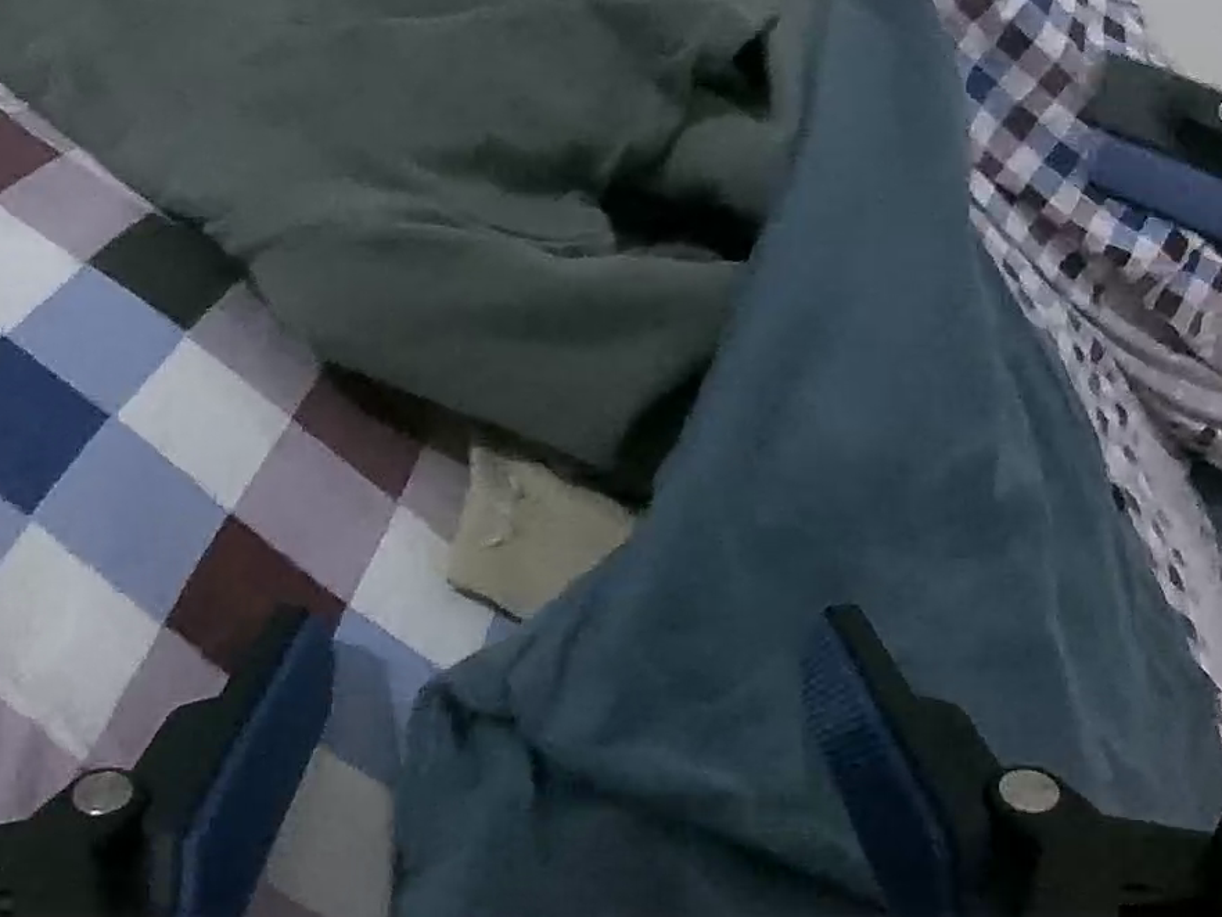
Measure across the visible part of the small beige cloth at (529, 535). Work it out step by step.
Physical span ≈ 2.8 cm
Endpoints: (496, 606), (558, 475)
Span in pixels = √((558 - 496)² + (606 - 475)²) = 145 px
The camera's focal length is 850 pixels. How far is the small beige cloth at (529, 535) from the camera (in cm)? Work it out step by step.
Depth = focal length · physical span / span in pixels = 850 · 2.8 / 145 = 16.4 cm
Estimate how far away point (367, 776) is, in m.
0.115
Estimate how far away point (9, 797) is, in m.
0.079
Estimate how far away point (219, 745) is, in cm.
7.7
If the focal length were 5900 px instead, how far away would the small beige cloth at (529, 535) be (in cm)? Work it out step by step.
Depth = focal length · physical span / span in pixels = 5900 · 2.8 / 145 = 113.9 cm
